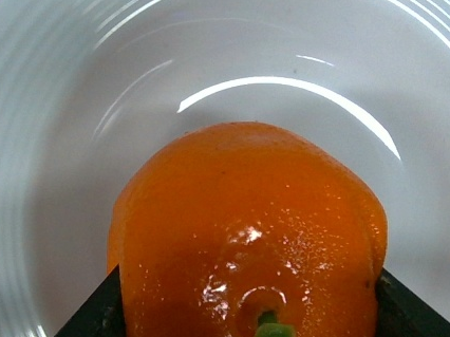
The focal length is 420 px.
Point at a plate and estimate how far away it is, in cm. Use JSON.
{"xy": [394, 52], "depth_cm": 14.5}
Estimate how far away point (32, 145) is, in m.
0.130
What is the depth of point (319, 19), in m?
0.143
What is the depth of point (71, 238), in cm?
14.4
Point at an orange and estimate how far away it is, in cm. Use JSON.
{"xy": [246, 245], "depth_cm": 7.8}
